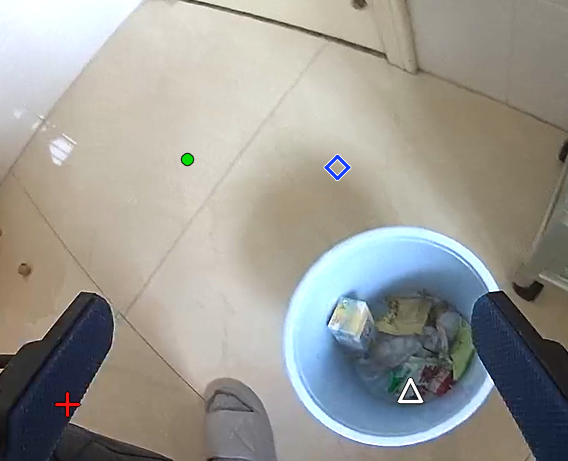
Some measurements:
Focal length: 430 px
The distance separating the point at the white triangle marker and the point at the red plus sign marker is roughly 62.0 cm.
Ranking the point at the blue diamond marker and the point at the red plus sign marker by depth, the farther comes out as the point at the blue diamond marker.
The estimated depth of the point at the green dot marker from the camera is 97.5 cm.
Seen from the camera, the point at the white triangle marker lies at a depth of 61.5 cm.
